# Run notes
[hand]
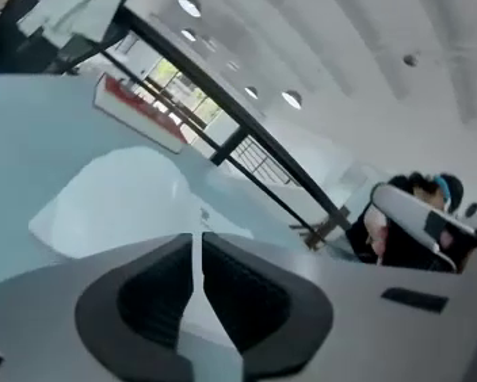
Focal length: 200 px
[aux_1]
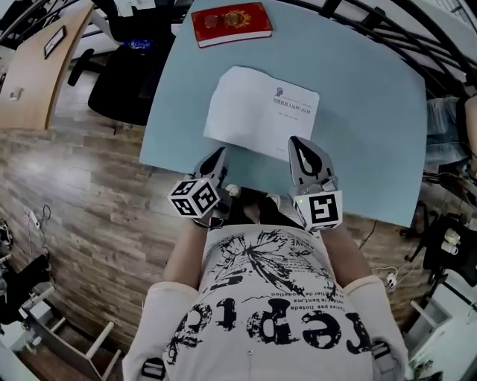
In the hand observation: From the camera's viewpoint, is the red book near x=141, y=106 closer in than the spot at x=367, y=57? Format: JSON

{"value": true}

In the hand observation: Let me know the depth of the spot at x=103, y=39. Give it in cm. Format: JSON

{"value_cm": 46.8}

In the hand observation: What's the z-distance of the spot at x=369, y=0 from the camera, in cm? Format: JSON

{"value_cm": 204.2}

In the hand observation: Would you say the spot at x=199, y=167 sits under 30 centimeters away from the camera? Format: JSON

{"value": false}

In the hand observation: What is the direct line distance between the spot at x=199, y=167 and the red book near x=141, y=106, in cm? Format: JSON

{"value_cm": 28.2}

